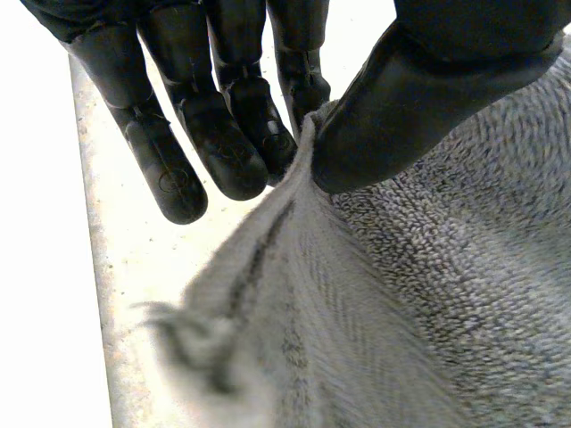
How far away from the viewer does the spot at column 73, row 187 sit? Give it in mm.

619 millimeters

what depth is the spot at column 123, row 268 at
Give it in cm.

57.1 centimeters

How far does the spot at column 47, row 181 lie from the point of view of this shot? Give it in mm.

592 millimeters

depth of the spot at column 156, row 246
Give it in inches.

22.9 inches

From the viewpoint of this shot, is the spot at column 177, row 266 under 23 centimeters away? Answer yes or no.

no

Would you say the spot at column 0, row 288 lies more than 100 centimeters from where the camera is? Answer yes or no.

no

